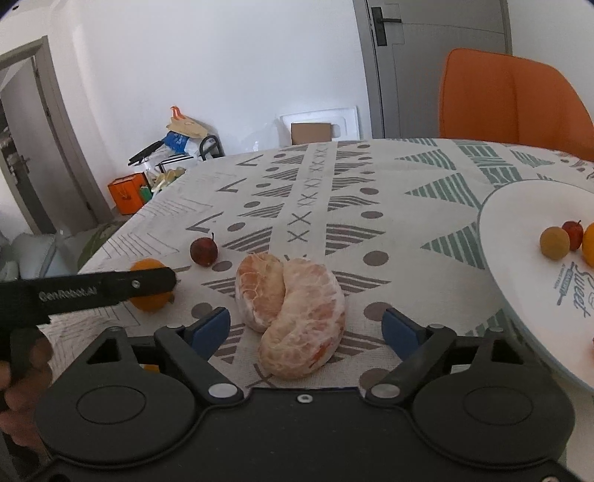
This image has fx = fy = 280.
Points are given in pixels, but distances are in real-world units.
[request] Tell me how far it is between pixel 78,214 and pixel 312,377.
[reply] 311.5 cm
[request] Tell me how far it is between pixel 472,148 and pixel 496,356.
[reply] 35.5 cm
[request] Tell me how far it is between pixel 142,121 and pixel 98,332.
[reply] 214.9 cm
